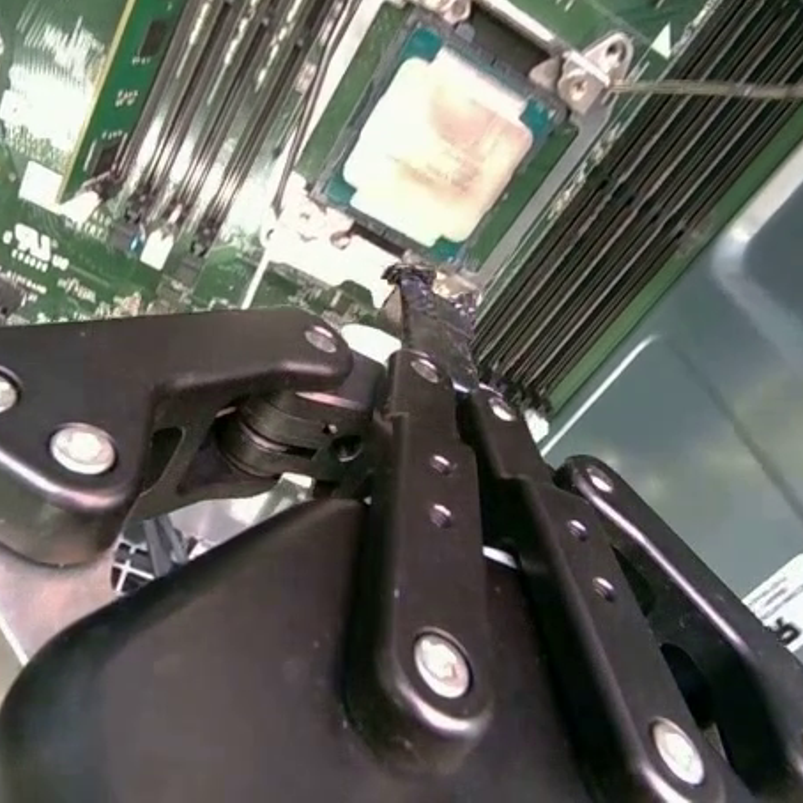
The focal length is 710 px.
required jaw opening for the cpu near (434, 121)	47 mm
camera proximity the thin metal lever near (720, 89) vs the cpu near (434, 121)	The thin metal lever
